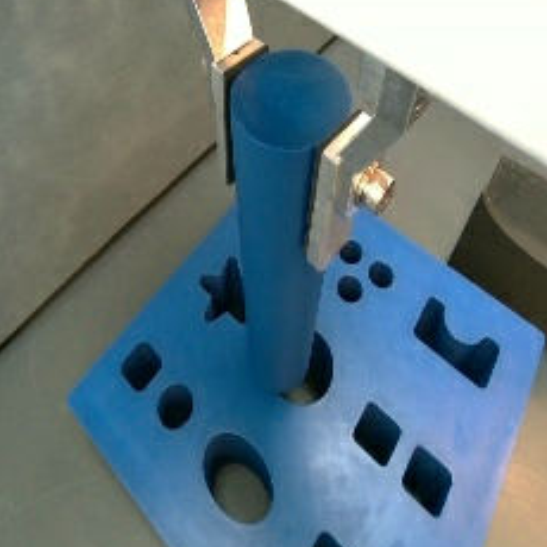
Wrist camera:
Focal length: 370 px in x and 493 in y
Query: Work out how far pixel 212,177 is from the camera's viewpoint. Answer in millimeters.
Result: Maybe 398 millimeters.
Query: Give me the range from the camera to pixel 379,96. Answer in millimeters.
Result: 107 millimeters.
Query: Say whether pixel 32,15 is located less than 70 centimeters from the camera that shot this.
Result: yes
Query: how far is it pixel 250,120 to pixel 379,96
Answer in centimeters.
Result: The distance is about 3.9 centimeters.
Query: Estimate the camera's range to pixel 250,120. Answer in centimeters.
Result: Close to 11.8 centimeters.
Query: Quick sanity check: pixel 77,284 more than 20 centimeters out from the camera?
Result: yes
